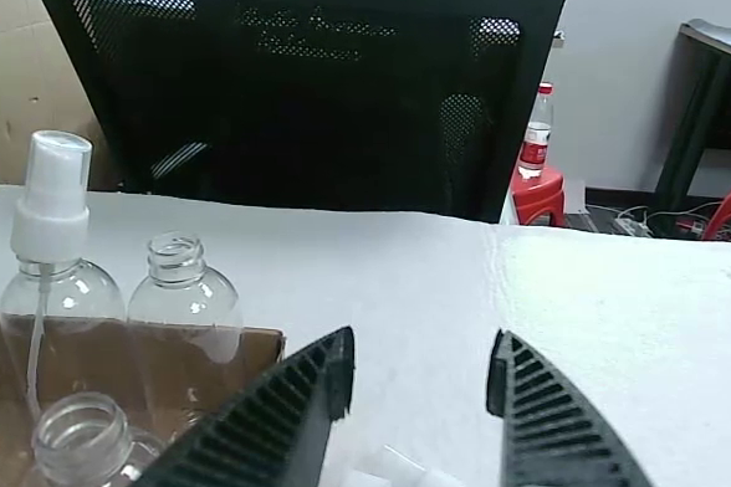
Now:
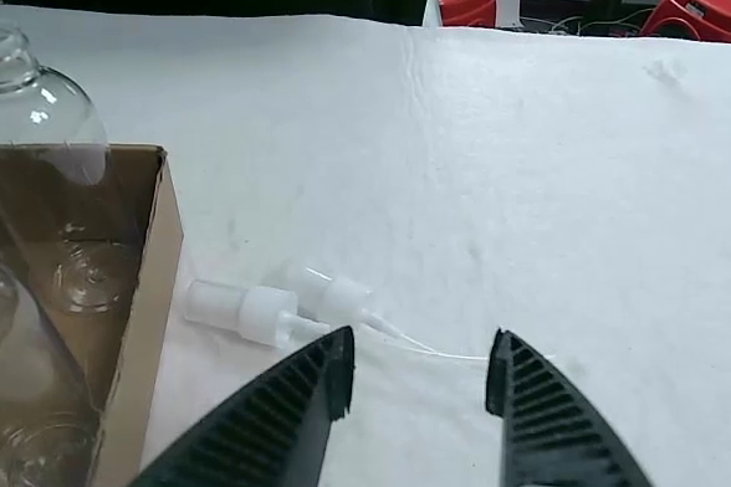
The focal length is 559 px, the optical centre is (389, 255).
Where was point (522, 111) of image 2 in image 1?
[605, 307]
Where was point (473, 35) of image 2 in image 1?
[553, 234]
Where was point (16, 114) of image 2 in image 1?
[180, 305]
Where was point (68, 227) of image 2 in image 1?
[192, 397]
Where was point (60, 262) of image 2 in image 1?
[175, 429]
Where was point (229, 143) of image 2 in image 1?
[330, 325]
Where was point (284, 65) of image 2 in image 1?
[381, 255]
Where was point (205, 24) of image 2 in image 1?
[315, 217]
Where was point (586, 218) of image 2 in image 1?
[679, 422]
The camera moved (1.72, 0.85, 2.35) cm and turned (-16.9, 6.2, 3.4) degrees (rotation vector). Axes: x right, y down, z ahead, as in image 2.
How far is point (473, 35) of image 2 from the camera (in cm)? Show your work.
In image 1: (553, 234)
Lens distortion: small
Corrected for the turn = (553, 234) rotated by (16.9, -6.2, -3.4) degrees = (490, 56)
Shift in y = 56 - 35 = 21 px
Pixels from centre = 56 - 255 = -199 px
Depth = (focal length * move down - pixels from centre * move ahead) / shift = (559 * 0.85 - (-199) * 2.35) / 21 = (475.15 - (-467.65)) / 21 = 942.8 / 21 = 44.9 cm
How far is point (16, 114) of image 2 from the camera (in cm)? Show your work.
In image 1: (180, 305)
Lens distortion: small
Corrected for the turn = (180, 305) rotated by (16.9, -6.2, -3.4) degrees = (102, 152)
Shift in x = 102 - 16 = 86 px
Pixels from centre = 102 - 389 = -287 px
Depth = (focal length * move right - pixels from centre * move ahead) / shift = (559 * 1.72 - (-287) * 2.35) / 86 = (961.48 - (-674.45)) / 86 = 1635.93 / 86 = 19.0 cm
